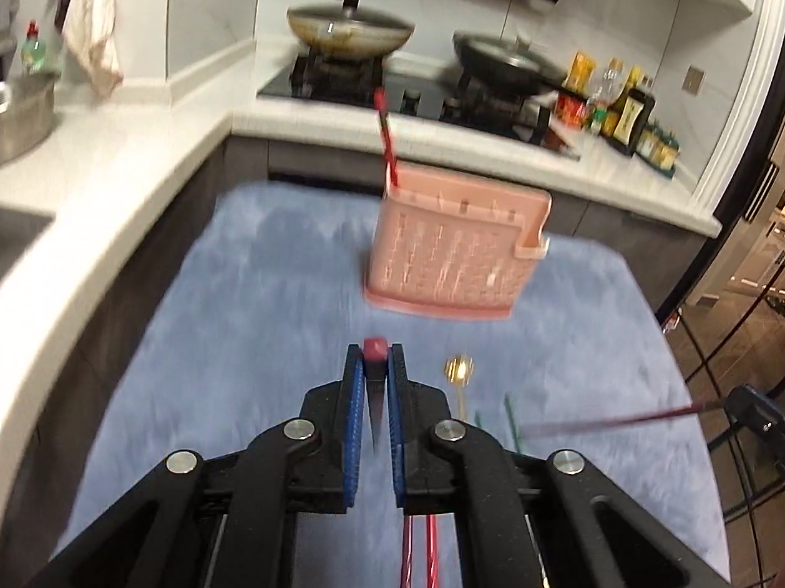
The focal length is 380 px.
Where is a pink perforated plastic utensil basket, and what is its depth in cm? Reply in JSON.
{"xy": [452, 259], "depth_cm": 38.9}
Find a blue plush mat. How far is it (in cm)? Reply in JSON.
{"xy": [249, 325], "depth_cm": 38.5}
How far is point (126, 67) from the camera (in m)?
0.590
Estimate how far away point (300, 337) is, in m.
0.386
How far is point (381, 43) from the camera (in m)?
0.783
